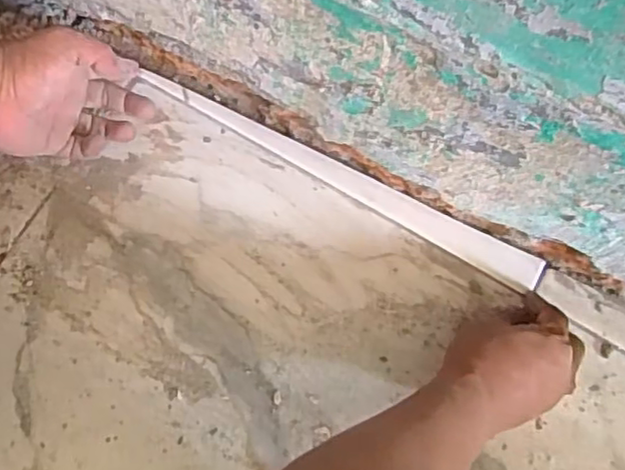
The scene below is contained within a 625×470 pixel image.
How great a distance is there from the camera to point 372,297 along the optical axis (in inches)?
22.06

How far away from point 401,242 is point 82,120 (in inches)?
11.55

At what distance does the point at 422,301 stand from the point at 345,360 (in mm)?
83

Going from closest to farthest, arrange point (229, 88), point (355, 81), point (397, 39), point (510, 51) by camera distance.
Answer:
point (510, 51) → point (397, 39) → point (355, 81) → point (229, 88)

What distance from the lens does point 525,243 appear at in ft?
1.85

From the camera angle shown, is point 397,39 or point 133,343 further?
point 133,343

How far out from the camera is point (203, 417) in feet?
1.77

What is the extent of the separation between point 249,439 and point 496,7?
0.40 meters

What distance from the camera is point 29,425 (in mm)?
535

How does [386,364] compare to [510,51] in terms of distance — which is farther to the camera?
[386,364]

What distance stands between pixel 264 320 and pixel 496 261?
20.8 cm

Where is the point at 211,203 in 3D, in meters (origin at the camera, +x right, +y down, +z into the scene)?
(-0.090, -0.028, 0.577)

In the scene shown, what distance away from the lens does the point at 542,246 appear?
22.07 inches

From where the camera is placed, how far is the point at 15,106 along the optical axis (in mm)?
459

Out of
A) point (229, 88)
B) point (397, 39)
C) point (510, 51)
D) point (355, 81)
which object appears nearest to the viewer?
point (510, 51)

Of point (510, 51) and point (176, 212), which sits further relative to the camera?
point (176, 212)

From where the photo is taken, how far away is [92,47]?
1.578 ft

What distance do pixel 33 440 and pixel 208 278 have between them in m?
0.19

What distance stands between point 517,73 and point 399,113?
0.10m

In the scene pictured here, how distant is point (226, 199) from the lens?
57.7cm

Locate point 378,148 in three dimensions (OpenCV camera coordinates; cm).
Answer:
(4.4, -5.8, 43.4)

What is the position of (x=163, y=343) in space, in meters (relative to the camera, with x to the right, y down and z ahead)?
(-0.126, 0.092, 0.550)

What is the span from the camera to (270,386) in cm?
54.4
